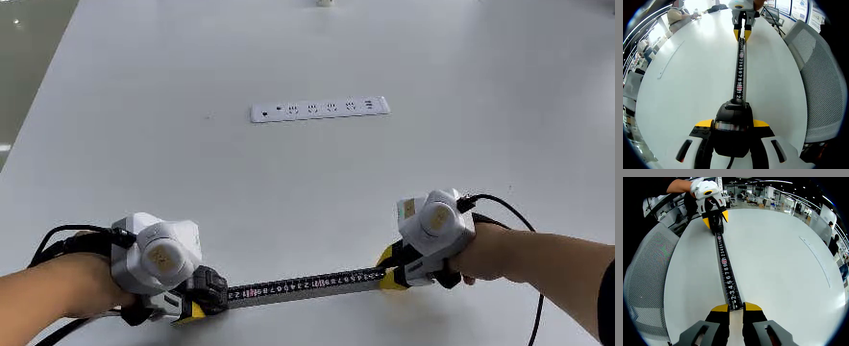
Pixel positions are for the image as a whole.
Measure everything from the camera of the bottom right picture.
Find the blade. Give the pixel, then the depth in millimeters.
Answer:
(725, 270), 155 millimeters

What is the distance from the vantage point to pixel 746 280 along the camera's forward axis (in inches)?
5.86

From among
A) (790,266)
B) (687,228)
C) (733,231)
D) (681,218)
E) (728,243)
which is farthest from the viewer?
(681,218)

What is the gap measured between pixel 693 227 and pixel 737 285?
0.38 metres

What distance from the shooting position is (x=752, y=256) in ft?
0.59

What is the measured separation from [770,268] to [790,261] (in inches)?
3.01

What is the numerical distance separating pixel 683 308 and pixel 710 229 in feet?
0.95

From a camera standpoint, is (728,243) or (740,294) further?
(728,243)

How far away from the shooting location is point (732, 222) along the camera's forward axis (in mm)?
290

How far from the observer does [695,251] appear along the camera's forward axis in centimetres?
20.5

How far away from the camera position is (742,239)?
8.57 inches

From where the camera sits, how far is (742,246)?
0.661 ft

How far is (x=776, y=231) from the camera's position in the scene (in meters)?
0.25

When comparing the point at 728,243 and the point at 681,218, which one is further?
the point at 681,218

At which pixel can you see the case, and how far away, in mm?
(716,222), 219 mm

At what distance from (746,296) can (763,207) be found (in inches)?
178.75

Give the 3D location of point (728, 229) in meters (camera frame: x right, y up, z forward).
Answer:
(-0.029, 0.142, 0.257)

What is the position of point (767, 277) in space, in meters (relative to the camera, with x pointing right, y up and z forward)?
(0.067, -0.024, 0.149)

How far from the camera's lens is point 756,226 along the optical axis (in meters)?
0.26
